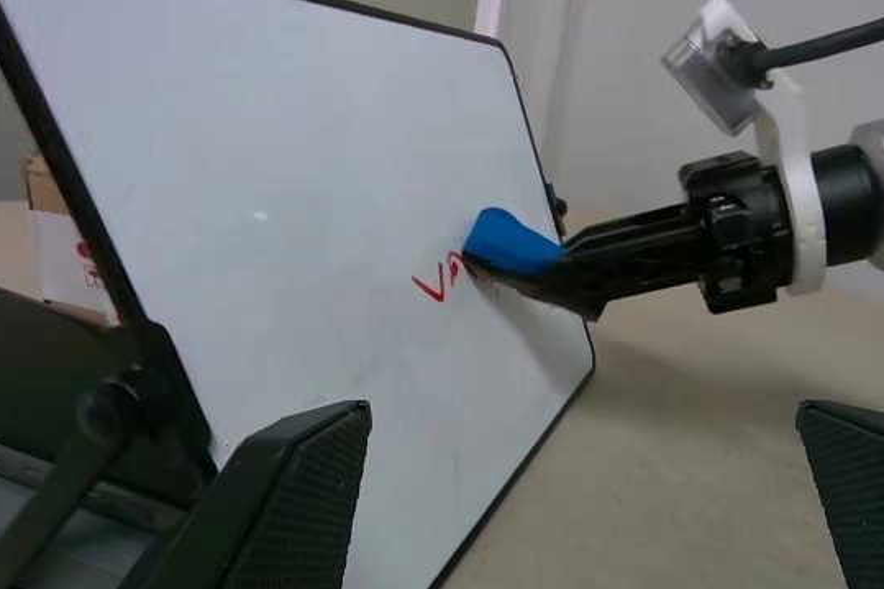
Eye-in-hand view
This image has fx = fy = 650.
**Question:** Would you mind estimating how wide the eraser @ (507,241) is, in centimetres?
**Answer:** 2.2 centimetres

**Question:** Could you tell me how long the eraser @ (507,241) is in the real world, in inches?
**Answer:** 1.5 inches

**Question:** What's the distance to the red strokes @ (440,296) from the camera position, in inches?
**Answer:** 10.2 inches

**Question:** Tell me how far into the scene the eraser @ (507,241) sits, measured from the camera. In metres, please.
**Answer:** 0.276 metres

